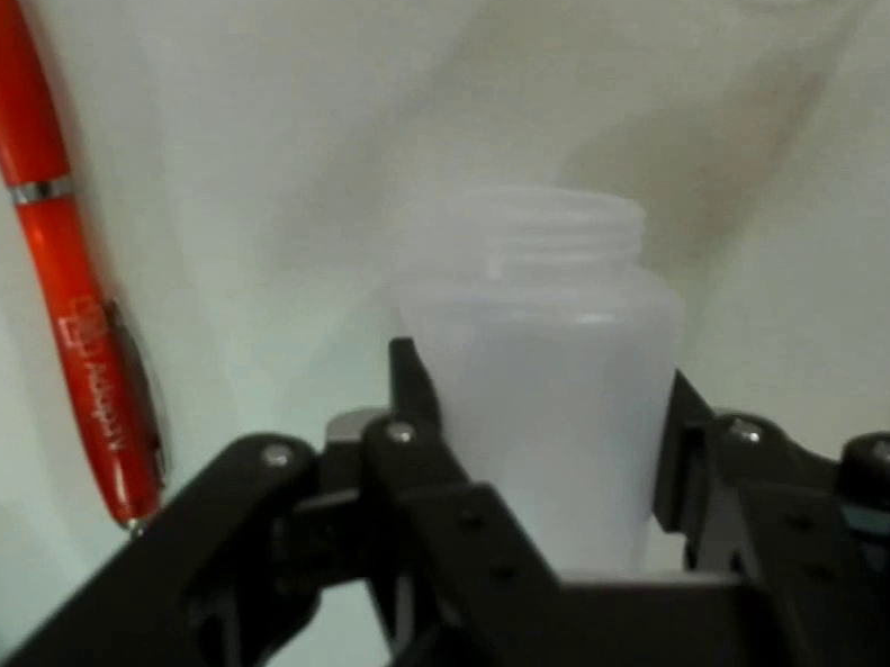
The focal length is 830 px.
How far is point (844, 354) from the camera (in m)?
0.20
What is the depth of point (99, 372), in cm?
16.7
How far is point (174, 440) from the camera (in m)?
0.19
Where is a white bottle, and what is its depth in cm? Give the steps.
Pixel: (549, 399)
Opposite edges: (425, 366), (669, 390)
Apparent size = sqrt((669 - 425)^2 + (390 - 366)^2) = 245 px
True size: about 4.4 cm
Distance from the camera = focal length * true size / apparent size = 830 * 4.4 / 245 = 14.9 cm
